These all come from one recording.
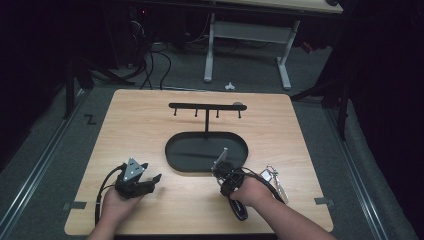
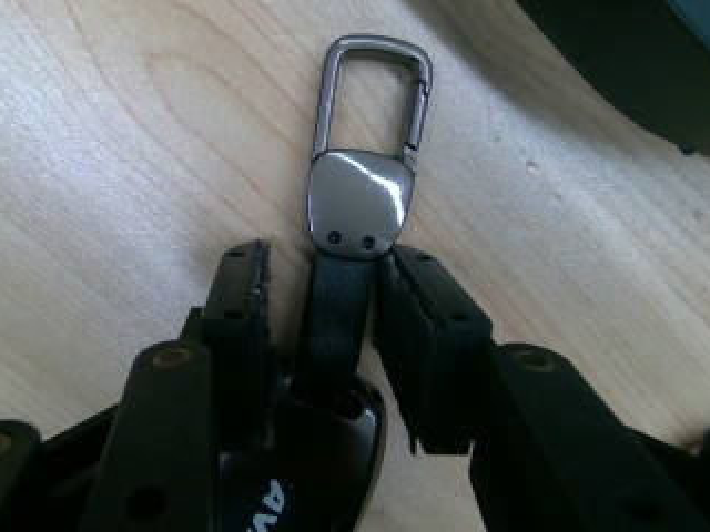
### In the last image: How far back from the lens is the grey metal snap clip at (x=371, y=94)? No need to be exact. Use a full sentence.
From the lens, the grey metal snap clip at (x=371, y=94) is about 10 centimeters away.

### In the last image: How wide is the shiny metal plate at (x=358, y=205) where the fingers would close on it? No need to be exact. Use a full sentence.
The shiny metal plate at (x=358, y=205) has a width of 2 centimeters.

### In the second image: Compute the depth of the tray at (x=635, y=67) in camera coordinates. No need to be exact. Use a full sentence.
From where the picture was taken, the tray at (x=635, y=67) is about 8 centimeters away.

